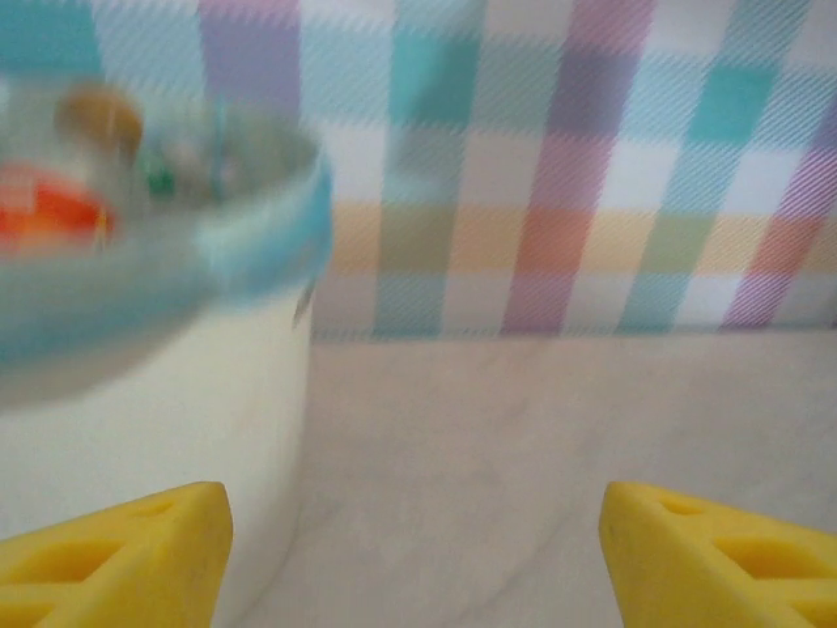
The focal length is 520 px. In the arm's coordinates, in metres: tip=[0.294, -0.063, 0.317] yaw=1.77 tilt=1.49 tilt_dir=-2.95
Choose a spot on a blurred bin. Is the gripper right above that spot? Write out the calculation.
Blurred bin: at (145, 407)
Spot straight below the gripper: below the image
Offset right in the image ≈ -0.097 m
Offset up in the image ≈ 0.090 m
Image right, in the arm's axes = (cos(yaw), sin(yaw)) = (cos(1.77), sin(1.77)) = (-0.198, 0.980)
Image up, in the arm's axes = (-sin(yaw), cos(yaw)) = (-0.980, -0.198)
Move = offset right · image right + offset up · image up = -0.097 · (-0.198, 0.980) + 0.090 · (-0.980, -0.198) = (-0.069, -0.113) m
Target = tip + move = (0.294, -0.063) + (-0.069, -0.113) = (0.225, -0.176) m
Length of the move = √((-0.069)² + (-0.113)²) = 0.132 m
Lined up (within 0.02 m)? 0.132 ≥ 0.02, so no
